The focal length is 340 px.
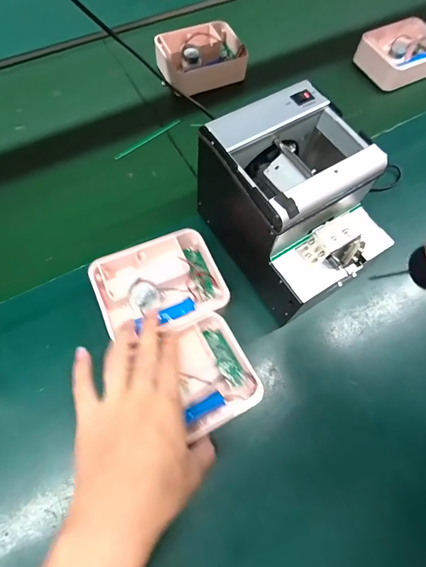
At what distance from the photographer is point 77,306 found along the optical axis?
38.4 cm

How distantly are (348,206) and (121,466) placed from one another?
310mm

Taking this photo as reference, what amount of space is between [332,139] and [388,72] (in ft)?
1.041

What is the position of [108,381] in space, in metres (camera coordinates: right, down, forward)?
(-0.084, 0.079, 0.274)

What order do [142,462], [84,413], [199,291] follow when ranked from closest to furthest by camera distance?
[142,462] < [84,413] < [199,291]

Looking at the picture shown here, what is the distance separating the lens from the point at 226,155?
0.296m

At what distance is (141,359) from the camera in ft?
0.950

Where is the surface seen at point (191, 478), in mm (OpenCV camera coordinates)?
(-16, 150, 259)

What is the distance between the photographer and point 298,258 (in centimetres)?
33.4

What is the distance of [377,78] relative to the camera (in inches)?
21.87

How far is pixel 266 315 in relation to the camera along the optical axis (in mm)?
403

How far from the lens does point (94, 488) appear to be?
0.720ft

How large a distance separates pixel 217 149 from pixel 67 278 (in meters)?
0.224

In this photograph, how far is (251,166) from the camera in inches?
13.49

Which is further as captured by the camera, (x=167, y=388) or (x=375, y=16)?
(x=375, y=16)

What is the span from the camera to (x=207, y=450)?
0.292 meters

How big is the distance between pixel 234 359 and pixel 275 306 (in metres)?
0.073

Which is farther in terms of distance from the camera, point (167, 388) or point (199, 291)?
point (199, 291)

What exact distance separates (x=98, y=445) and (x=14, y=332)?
19.5 centimetres

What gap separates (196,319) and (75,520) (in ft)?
0.609

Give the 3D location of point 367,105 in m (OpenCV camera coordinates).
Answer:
(0.275, -0.316, 0.600)

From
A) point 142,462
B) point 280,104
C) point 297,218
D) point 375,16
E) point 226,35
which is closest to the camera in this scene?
point 142,462

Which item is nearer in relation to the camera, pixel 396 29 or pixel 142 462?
pixel 142 462
